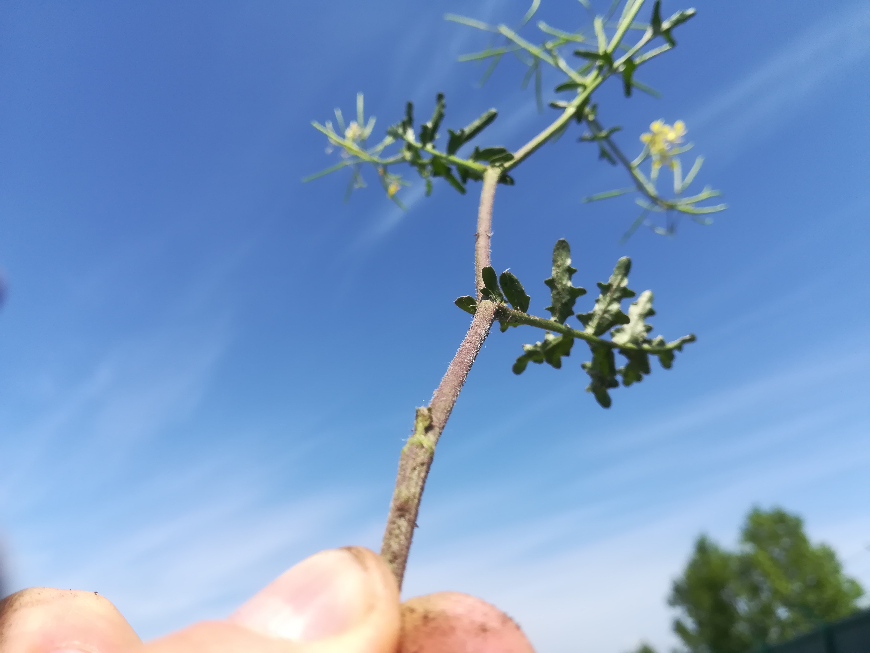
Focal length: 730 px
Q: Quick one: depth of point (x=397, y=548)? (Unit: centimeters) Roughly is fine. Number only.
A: 8
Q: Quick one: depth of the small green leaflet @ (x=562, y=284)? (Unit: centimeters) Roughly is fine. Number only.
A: 11
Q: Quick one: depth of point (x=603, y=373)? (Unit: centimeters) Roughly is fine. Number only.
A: 13
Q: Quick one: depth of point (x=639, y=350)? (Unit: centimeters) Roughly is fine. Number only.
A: 13
